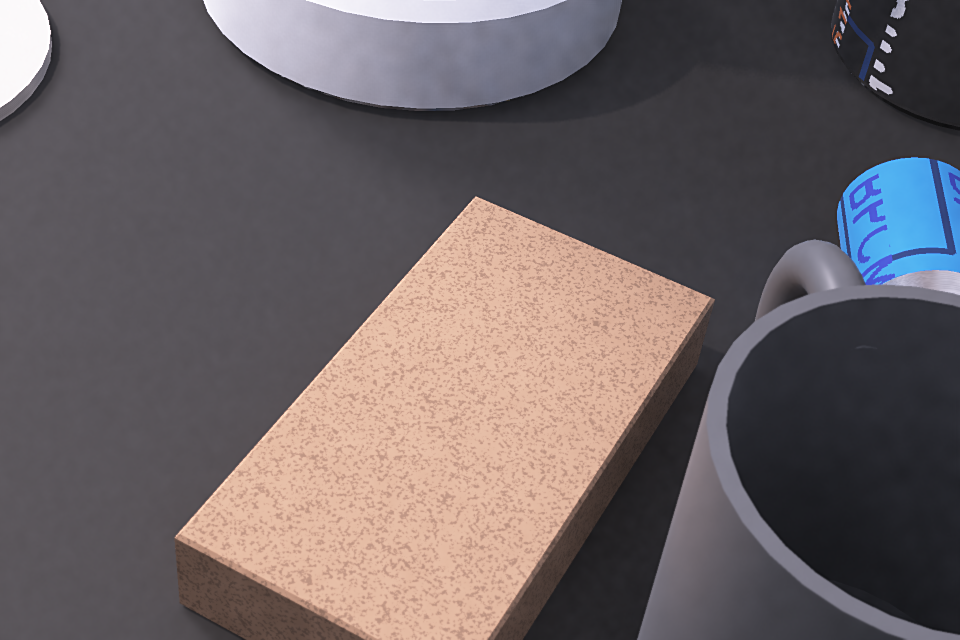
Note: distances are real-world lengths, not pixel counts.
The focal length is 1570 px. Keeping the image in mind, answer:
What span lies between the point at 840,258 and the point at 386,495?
0.10 metres

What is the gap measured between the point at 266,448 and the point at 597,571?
72 millimetres

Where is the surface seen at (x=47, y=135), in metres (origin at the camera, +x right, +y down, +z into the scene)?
(-0.110, -0.047, 0.398)

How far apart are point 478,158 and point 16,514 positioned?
153mm

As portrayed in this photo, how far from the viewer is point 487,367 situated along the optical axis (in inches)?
12.75

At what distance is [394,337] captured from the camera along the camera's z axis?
12.89 inches

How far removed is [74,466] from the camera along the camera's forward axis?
325mm

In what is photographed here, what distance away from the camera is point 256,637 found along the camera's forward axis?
11.66 inches

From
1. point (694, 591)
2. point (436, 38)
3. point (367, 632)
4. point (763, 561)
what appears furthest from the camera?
point (436, 38)

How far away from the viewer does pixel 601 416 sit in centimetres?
31.7

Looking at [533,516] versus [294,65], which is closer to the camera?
[533,516]

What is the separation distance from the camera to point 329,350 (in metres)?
0.35

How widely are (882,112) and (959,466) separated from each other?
17.7cm

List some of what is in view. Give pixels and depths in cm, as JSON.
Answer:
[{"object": "mug", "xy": [823, 469], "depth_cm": 29.3}]

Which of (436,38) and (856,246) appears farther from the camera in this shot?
(436,38)

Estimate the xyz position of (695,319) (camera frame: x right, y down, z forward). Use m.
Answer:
(0.047, 0.000, 0.339)

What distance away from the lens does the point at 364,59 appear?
40.3 cm

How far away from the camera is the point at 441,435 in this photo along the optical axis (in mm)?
310
